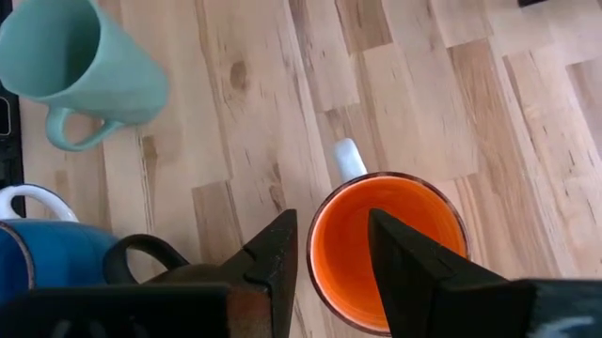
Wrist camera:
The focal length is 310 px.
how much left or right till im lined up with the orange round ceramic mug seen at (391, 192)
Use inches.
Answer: right by 1.5 inches
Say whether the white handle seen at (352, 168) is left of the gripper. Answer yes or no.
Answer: no
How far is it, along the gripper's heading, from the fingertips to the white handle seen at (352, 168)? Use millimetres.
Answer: approx. 79 millimetres
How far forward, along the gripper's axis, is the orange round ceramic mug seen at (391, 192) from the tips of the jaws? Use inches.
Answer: approx. 2.7 inches
